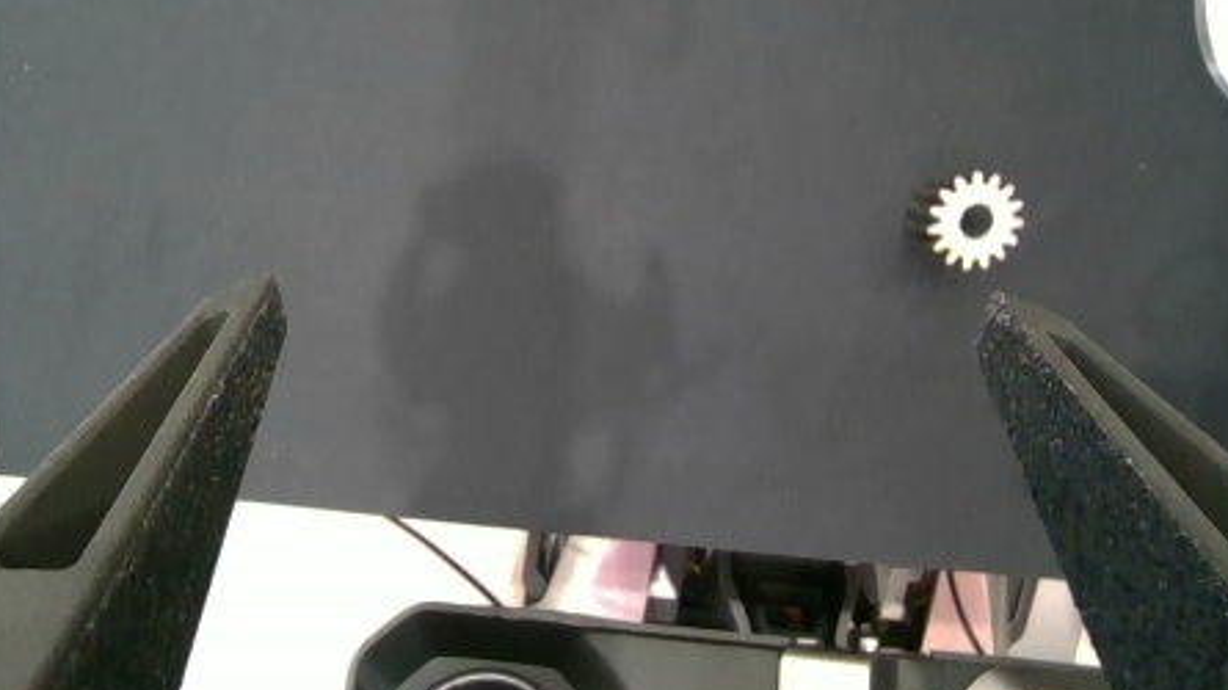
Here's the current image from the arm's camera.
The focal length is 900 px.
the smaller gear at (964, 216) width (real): 1.6 in.
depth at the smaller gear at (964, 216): 15.5 in.
